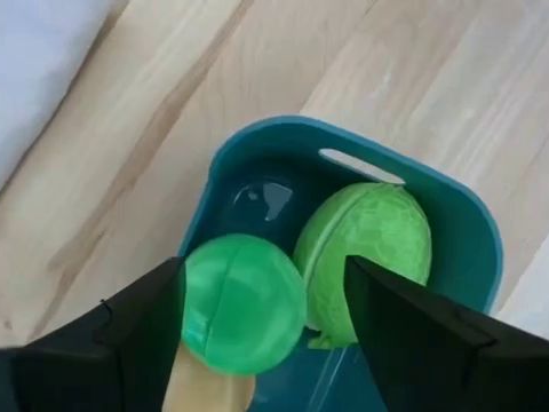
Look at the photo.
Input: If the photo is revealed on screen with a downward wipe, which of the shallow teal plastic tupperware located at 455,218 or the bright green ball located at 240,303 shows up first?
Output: The shallow teal plastic tupperware
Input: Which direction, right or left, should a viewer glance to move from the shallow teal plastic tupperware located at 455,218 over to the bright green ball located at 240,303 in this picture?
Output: Left
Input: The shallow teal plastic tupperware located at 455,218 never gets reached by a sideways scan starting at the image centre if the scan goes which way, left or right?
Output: Left
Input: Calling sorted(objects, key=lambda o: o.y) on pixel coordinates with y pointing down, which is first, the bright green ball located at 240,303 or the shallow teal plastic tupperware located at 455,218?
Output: The shallow teal plastic tupperware
